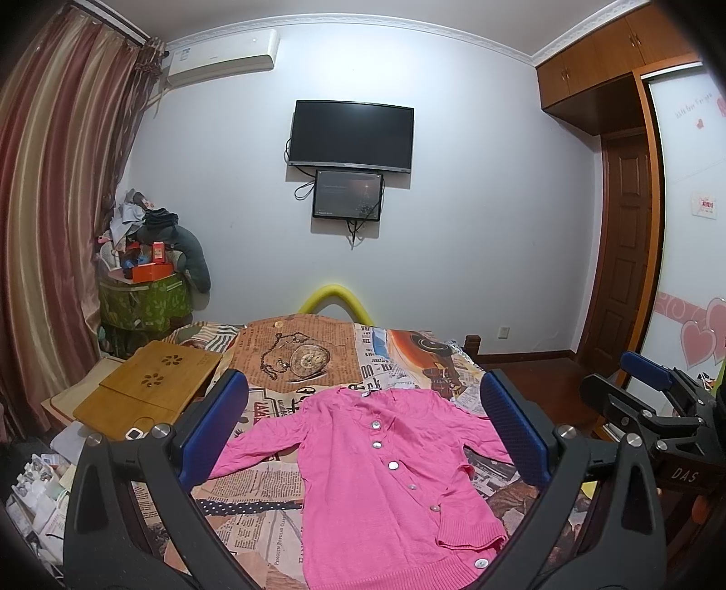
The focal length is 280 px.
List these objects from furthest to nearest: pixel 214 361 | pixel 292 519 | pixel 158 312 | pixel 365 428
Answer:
pixel 158 312, pixel 214 361, pixel 365 428, pixel 292 519

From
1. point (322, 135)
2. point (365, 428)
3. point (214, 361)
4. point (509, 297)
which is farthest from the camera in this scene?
point (509, 297)

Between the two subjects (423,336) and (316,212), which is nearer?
(423,336)

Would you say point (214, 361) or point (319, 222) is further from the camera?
point (319, 222)

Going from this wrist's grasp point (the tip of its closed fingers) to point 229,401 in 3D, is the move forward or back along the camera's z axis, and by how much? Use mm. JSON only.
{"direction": "back", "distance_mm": 37}

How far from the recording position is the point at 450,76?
4.649ft

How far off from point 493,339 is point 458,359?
1.228 m

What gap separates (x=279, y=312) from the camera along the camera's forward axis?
174.5cm

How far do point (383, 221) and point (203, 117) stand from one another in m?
1.454

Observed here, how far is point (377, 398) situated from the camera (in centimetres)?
58.6

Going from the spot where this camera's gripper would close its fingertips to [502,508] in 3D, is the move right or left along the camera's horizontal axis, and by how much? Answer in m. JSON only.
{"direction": "right", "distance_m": 0.208}

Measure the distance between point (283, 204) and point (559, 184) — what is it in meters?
2.016

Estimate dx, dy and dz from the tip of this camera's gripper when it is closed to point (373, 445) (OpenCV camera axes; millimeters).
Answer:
(17, 237, 314)

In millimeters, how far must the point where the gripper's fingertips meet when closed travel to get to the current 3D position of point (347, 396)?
518

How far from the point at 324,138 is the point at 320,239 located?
61.7cm

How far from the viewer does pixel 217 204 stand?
1.546m

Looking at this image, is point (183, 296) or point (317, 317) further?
point (183, 296)

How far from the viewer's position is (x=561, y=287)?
185.9 centimetres

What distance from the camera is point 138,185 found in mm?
1436

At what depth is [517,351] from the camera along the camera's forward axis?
1.969m

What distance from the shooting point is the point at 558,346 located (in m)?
2.005

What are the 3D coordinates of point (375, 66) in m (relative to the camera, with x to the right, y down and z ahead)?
(0.073, -1.476, 1.382)

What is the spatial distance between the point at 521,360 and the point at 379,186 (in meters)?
1.734

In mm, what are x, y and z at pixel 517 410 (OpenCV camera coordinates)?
(54, 42, 82)

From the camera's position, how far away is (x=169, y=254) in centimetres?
136.5

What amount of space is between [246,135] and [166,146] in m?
0.655

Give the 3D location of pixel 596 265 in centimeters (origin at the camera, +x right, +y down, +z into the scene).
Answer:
(197.0, -23.2, 175.4)
